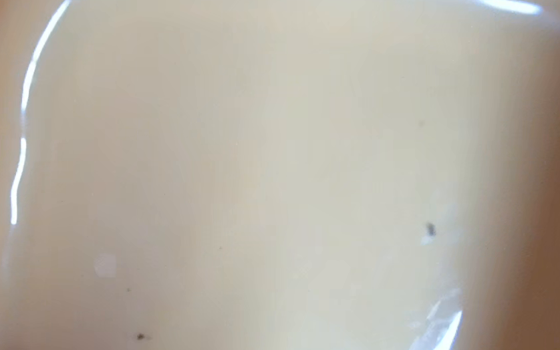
I want to know how far point (483,25) is from the camera. Answer in millimeters. Roughly is fine.
103 millimetres
From where this photo was taken, how far away is point (25,84)? Answer in millimeters. Roughly is fine.
89 millimetres
I'm wondering how far point (532,111) is from point (483,25). Answer in millimeters. Roughly is fine.
19 millimetres
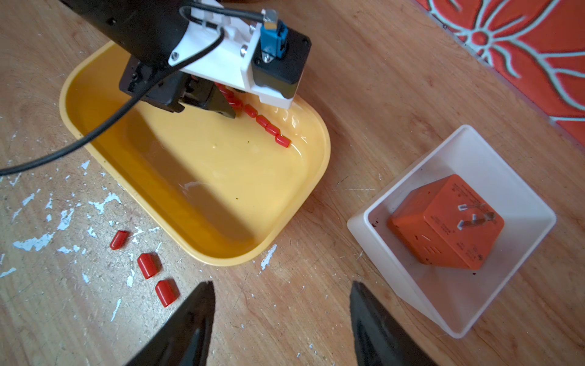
I want to know how far the white bin at (357,222) is from the camera. Answer in millimeters. Roughly is fine.
194 millimetres
From where this photo was taken, how far away is point (100,88)? Answer in millimeters. Roughly is fine.
217 millimetres
I'm wondering how far the orange block at (446,222) is from the white bin at (357,222). Answer in millimeters. Roughly is fine.
77 millimetres
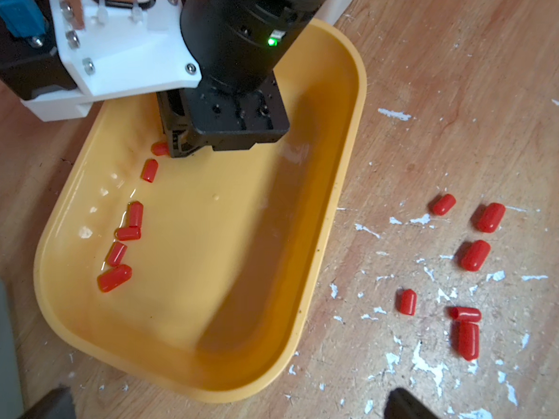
I want to know how far point (515,230) is from the camera. Answer in millimeters. Roughly is fine.
287 millimetres
From where this photo was taken, how far away is point (473,95)? Answer in millimeters. Roughly is fine.
319 millimetres
I'm wondering how far point (349,289) is from point (477,388). Answer in millimeters. Roughly is fine.
105 millimetres
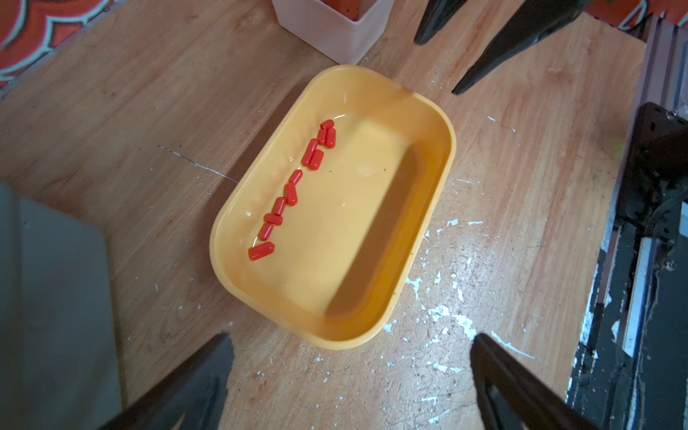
I want to know how far the small white bin at (335,29) is from the camera. Answer in millimeters. Roughly is fine.
295 millimetres
From where this photo was taken, how far away is the box at (353,230)? Answer in millimeters. Roughly is fine.
276 millimetres
I'm wondering how far the box at (353,230) is from point (243,43). Answer in millimeters. Roughly is fine.
296 millimetres
